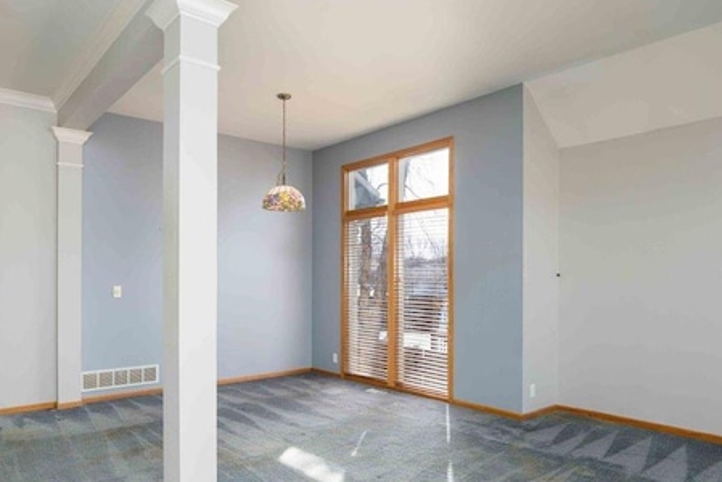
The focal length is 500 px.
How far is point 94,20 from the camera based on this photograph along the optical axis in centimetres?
337

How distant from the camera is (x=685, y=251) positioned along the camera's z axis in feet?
15.5

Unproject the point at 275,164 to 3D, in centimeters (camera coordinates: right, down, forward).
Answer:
(-119, -104, 684)

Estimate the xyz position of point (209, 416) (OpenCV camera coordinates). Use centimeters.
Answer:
(-85, 99, 265)

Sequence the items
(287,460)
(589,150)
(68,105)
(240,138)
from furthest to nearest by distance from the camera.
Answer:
1. (240,138)
2. (589,150)
3. (68,105)
4. (287,460)

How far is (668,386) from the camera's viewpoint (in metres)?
4.72

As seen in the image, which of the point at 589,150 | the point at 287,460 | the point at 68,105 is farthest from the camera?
the point at 589,150

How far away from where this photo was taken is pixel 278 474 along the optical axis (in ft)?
10.8

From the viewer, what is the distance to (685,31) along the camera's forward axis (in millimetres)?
4170

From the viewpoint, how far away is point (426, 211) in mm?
5913

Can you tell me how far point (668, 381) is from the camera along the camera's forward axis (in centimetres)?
473

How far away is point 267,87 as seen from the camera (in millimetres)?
4821

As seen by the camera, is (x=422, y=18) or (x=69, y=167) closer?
(x=422, y=18)

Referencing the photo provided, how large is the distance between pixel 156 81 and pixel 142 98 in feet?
1.75

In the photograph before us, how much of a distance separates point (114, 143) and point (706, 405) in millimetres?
6259

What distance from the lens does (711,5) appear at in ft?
12.5

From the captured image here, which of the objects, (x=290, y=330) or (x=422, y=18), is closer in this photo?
(x=422, y=18)

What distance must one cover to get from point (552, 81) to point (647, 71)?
717 millimetres

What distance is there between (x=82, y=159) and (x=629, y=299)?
567 centimetres

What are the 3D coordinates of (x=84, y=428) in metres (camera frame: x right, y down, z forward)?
(-2.46, 1.67, 4.08)

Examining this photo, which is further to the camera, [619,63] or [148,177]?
[148,177]

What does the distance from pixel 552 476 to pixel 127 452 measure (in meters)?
3.09

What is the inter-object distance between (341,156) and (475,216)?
7.42ft
